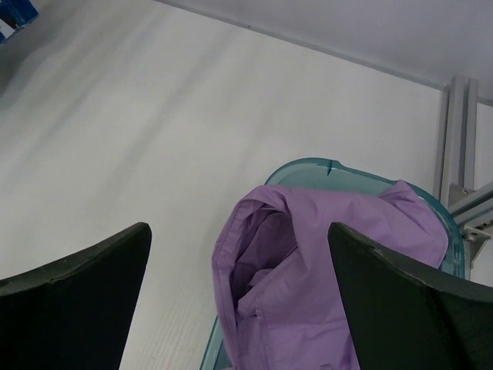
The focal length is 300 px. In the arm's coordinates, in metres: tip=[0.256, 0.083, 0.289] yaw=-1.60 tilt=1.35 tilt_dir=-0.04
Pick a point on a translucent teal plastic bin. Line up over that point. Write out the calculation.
Translucent teal plastic bin: at (320, 173)
Going straight down, the gripper lands at: (234, 287)
Offset right in the picture: about 0.113 m
Offset up in the picture: about 0.150 m
Picture right, in the arm's axes = (cos(yaw), sin(yaw)) = (cos(-1.60), sin(-1.60)) = (-0.029, -1.000)
Picture up, in the arm's axes = (-sin(yaw), cos(yaw)) = (1.000, -0.029)
Move = offset right * picture right + offset up * picture up = 0.113 * (-0.029, -1.000) + 0.150 * (1.000, -0.029) = (0.147, -0.117) m
Target = tip + move = (0.256, 0.083) + (0.147, -0.117) = (0.403, -0.034) m
Distance to move = sqrt(0.147^2 + (-0.117)^2) = 0.188 m
Already lined up (within 0.02 m)? 0.188 >= 0.02, so no
